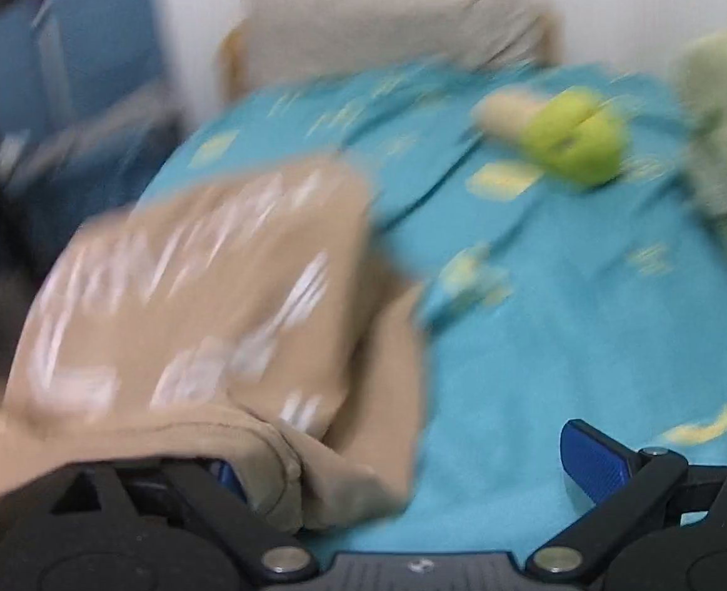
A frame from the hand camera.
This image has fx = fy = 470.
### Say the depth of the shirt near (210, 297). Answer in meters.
Maybe 0.257 m.

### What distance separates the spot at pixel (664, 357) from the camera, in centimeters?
It's about 25.0 cm away.

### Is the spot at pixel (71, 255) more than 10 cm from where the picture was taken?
Yes.

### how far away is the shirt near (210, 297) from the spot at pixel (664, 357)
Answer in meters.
0.281 m

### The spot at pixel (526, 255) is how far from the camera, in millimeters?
It's roughly 348 mm from the lens.

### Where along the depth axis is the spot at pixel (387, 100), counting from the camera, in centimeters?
74.2 cm or so.

